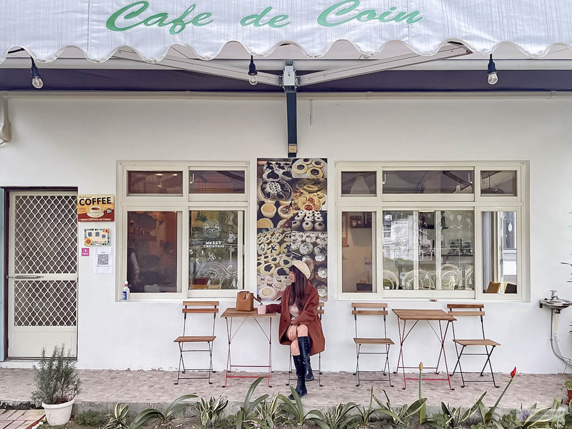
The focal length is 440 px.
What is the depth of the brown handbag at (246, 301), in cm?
542.2
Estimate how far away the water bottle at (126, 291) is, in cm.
582.8
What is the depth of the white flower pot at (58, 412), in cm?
435.5
